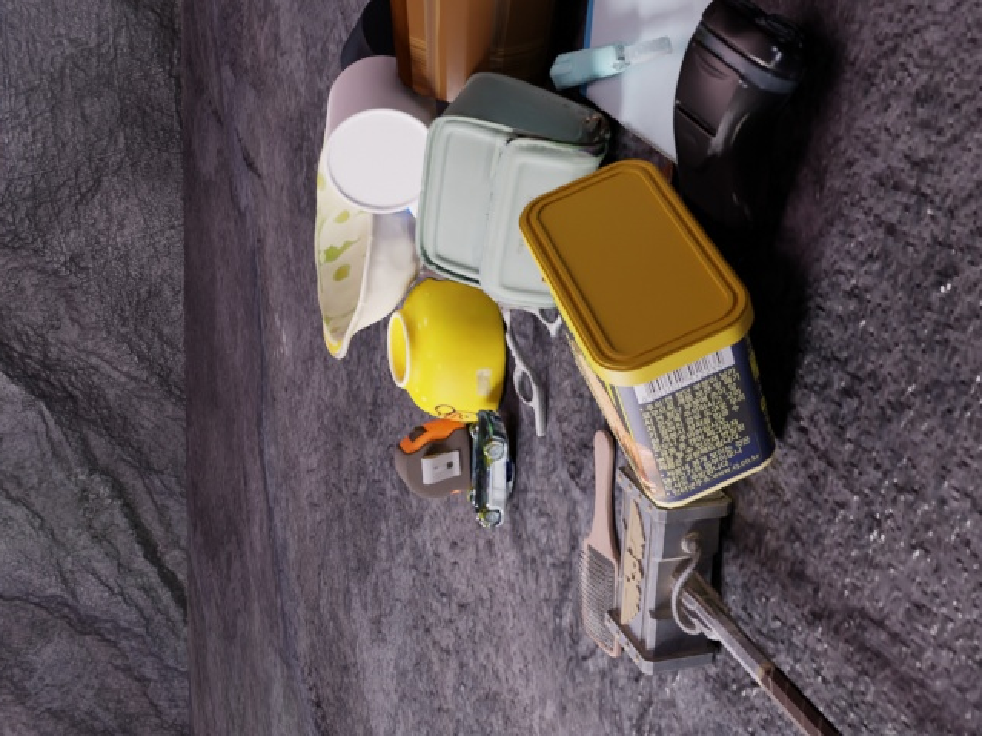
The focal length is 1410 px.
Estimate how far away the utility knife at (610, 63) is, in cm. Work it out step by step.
Edges: (548, 74), (672, 48)
Actual size across the line of sight: about 7.2 cm
Size in pixels = sqrt((672 - 548)^2 + (74 - 48)^2) = 127 px
Depth = focal length * actual size / size in pixels = 1410 * 7.2 / 127 = 79.9 cm
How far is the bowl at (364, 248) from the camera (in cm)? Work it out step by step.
Edges: (357, 112), (342, 357)
Actual size across the line of sight: about 19.2 cm
Size in pixels = sqrt((357 - 342)^2 + (357 - 112)^2) = 245 px
Depth = focal length * actual size / size in pixels = 1410 * 19.2 / 245 = 110.5 cm
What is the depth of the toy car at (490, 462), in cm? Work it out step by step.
Edges: (490, 410), (491, 527)
Actual size across the line of sight: about 8.5 cm
Size in pixels = sqrt((491 - 490)^2 + (527 - 410)^2) = 117 px
Depth = focal length * actual size / size in pixels = 1410 * 8.5 / 117 = 102.4 cm
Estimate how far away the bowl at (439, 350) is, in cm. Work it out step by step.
Edges: (446, 280), (446, 418)
Actual size across the line of sight: about 10.5 cm
Size in pixels = 418 - 280 = 138 px
Depth = focal length * actual size / size in pixels = 1410 * 10.5 / 138 = 107.3 cm
